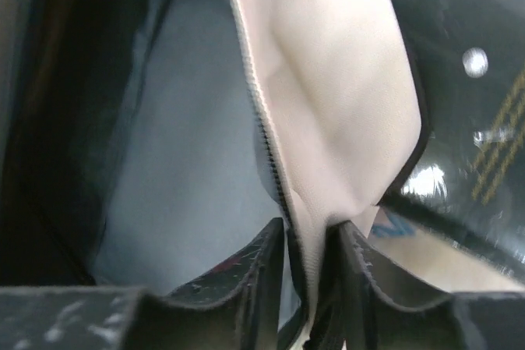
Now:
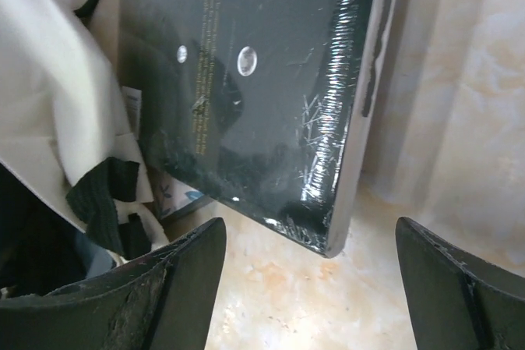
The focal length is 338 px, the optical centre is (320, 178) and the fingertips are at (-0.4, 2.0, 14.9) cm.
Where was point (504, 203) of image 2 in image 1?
out of view
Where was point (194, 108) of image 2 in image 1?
[485, 138]
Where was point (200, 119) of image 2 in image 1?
[496, 155]
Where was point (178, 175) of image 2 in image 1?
[416, 215]
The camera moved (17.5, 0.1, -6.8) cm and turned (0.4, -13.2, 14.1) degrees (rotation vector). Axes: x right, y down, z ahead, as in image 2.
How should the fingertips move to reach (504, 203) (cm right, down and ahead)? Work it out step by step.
In image 1: out of view, so can't triangulate
Estimated depth ≈ 13.6 cm
Right of the camera = (x - centre x) · depth / focal length = (504 - 320) · 13.6 / 338 = 7.4 cm
Down from the camera = (y - centre y) · depth / focal length = (203 - 178) · 13.6 / 338 = 1.0 cm
From the fingertips = (right, down, depth) - fingertips = (7.4, 1.0, 13.6) - (-0.4, 2.0, 14.9) = (7.8, -1.0, -1.3) cm
Between the fingers? no
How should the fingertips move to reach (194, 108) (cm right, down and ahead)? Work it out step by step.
In image 1: (485, 138)
Lens distortion: small
Without the rotation = (485, 138) rotated by (-0.4, 13.2, -14.1) degrees = (577, 79)
Parallax in x = 577 - 194 = 383 px
Pixels from centre = 577 - 320 = 257 px
Depth = (focal length · move right - pixels from centre · move ahead) / parallax = (338 · 17.5 - 257 · (-6.8)) / 383 = (5915 - (-1747.6)) / 383 = 7662.6 / 383 = 20.0 cm
Right of the camera = (x - centre x) · depth / focal length = (194 - 320) · 20.0 / 338 = -7.5 cm
Down from the camera = (y - centre y) · depth / focal length = (108 - 178) · 20.0 / 338 = -4.1 cm
From the fingertips = (right, down, depth) - fingertips = (-7.5, -4.1, 20.0) - (-0.4, 2.0, 14.9) = (-7.1, -6.1, 5.1) cm
Between the fingers? no
